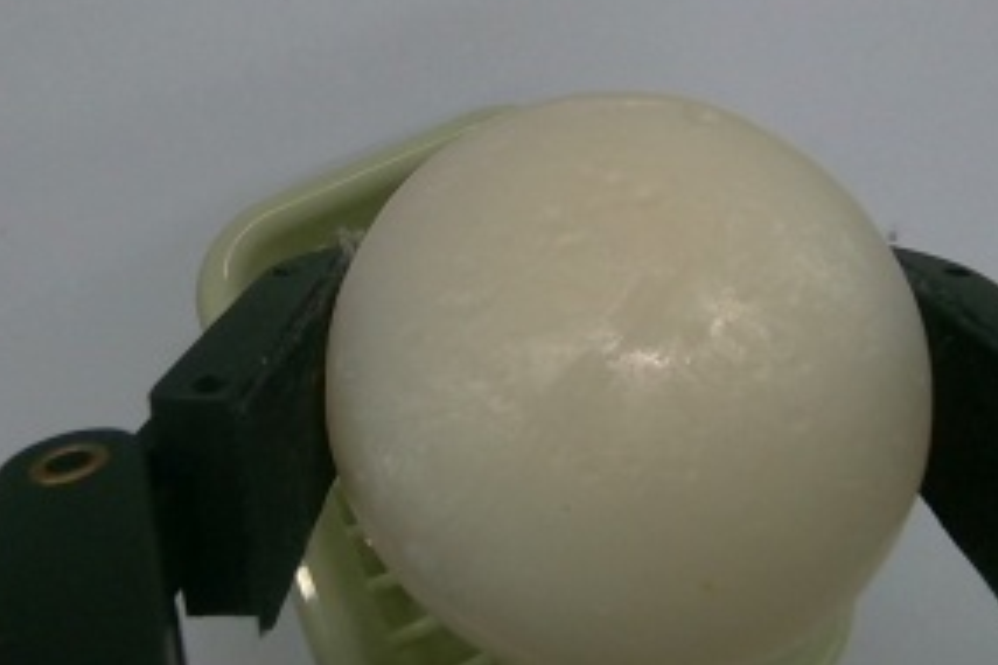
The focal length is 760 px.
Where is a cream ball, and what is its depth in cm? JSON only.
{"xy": [628, 365], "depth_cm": 7.0}
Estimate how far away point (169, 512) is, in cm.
6.8
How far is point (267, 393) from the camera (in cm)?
7.0
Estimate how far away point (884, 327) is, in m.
0.076
